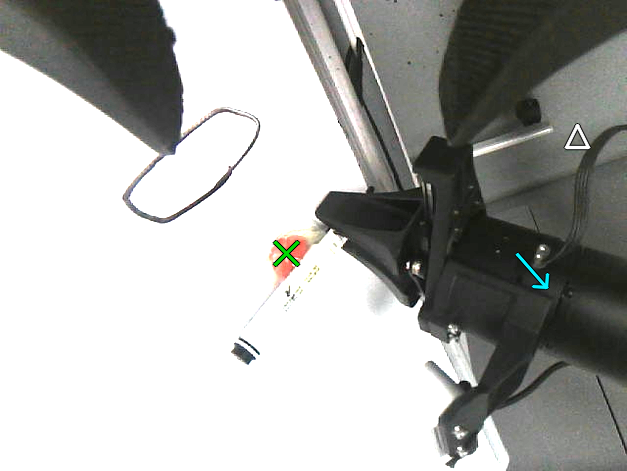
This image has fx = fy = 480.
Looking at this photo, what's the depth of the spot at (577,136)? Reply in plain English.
It's roughly 1237 millimetres from the lens.
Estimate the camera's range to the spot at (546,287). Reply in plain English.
The camera is 213 millimetres from the spot at (546,287).
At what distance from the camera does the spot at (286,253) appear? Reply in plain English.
About 282 millimetres from the camera.
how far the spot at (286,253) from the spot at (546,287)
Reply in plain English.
approx 137 millimetres
